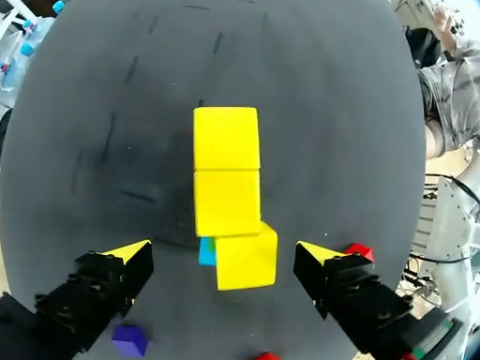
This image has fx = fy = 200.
If you stuck a marker halfway between the red cube at <356, 247> and the yellow cube at <227, 195>, which side of the marker would the red cube at <356, 247> be on, right or left?
A: right B: left
Answer: A
Is the list [the red cube at <356, 247>, the yellow cube at <227, 195>] already sorted by image x from largest to smallest, with x growing rightward?
A: yes B: no
Answer: A
Assuming they are the same real size, which would fill less of this camera's frame, the red cube at <356, 247> or the yellow cube at <227, 195>?
A: the yellow cube B: the red cube
Answer: B
Imagine walking toward the camera from a point far beyond both objects along its line of sight. Which would you reach second, the yellow cube at <227, 195> or the red cube at <356, 247>?
A: the red cube B: the yellow cube
Answer: B
